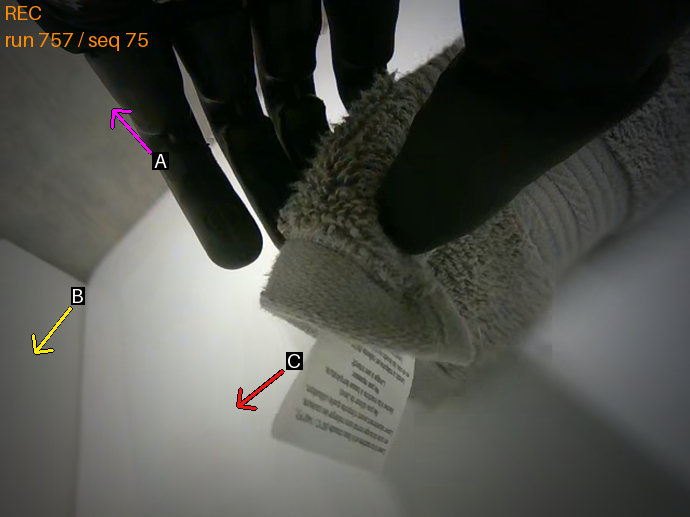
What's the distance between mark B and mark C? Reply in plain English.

29.8cm or so.

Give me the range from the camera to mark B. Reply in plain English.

Close to 43.7cm.

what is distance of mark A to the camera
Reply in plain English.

57.2cm or so.

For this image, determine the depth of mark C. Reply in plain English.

It's about 28.0cm away.

